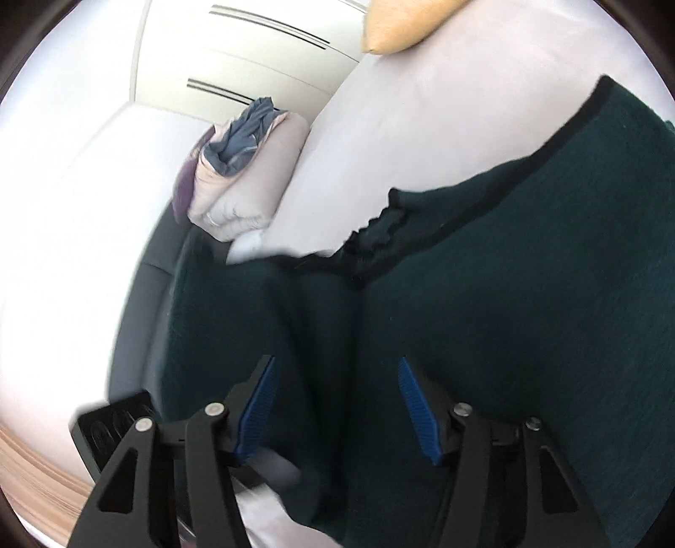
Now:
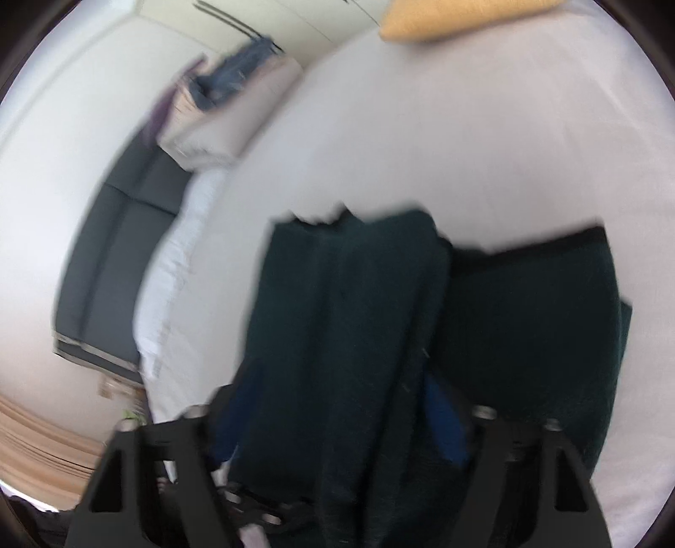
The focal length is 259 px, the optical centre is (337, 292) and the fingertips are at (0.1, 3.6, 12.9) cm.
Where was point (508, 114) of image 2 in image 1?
[496, 66]
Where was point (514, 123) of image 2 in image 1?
[505, 69]
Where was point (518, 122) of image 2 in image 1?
[507, 67]
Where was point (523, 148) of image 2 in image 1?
[520, 81]
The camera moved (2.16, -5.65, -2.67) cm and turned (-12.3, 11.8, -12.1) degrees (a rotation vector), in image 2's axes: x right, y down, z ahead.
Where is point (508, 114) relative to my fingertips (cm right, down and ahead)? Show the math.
Same point in image 1: (496, 66)
Lens distortion: too large to triangulate
Depth ≈ 15.4 cm
Right of the camera ≈ 15.6 cm
Down from the camera ≈ -16.3 cm
Offset = (right, down, depth) − fingertips = (15.6, -16.3, 15.4) − (0.1, 3.6, 12.9) = (15.5, -19.9, 2.5) cm
If I closed now, would that point be between the fingertips? no
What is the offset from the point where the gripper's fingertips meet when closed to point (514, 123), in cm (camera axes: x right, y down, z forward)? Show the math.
Same point in image 1: (505, 69)
Lens distortion: too large to triangulate
Depth ≈ 14.7 cm
Right of the camera ≈ 15.4 cm
Down from the camera ≈ -14.6 cm
Offset = (right, down, depth) − fingertips = (15.4, -14.6, 14.7) − (0.1, 3.6, 12.9) = (15.3, -18.2, 1.8) cm
If I closed now, would that point be between the fingertips? no
